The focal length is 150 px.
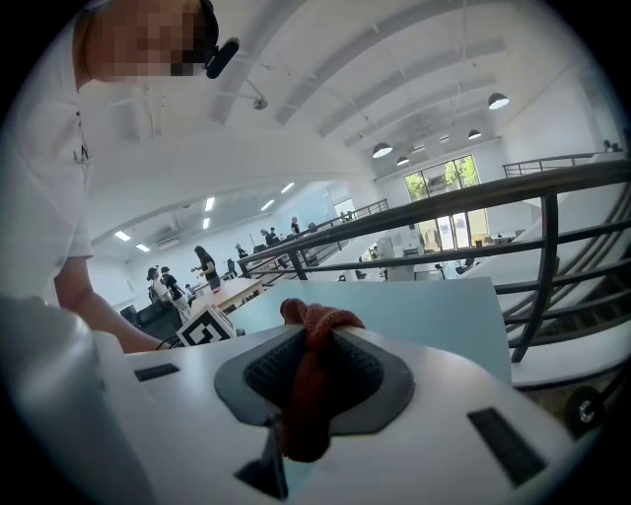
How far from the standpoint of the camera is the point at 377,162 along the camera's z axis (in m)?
5.86

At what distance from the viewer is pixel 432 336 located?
26.5cm

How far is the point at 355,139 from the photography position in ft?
14.62

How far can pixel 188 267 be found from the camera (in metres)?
4.79

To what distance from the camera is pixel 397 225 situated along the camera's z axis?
0.55m

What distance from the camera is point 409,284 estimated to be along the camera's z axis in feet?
1.61

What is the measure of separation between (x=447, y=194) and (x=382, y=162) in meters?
7.03

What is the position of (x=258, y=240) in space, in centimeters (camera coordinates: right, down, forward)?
(-255.3, -53.4, 630.7)

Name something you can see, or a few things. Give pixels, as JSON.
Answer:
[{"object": "bunched red cloth", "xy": [311, 381]}]

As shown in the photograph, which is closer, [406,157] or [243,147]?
[243,147]

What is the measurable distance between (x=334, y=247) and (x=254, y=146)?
3.29m

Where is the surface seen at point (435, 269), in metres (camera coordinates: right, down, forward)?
(4.522, 0.668, 4.785)

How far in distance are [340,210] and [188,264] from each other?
642.4 centimetres

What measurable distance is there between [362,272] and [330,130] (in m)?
4.48

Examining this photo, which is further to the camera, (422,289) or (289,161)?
(289,161)

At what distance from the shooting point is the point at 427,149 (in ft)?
13.92

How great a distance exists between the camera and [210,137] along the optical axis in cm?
193.7
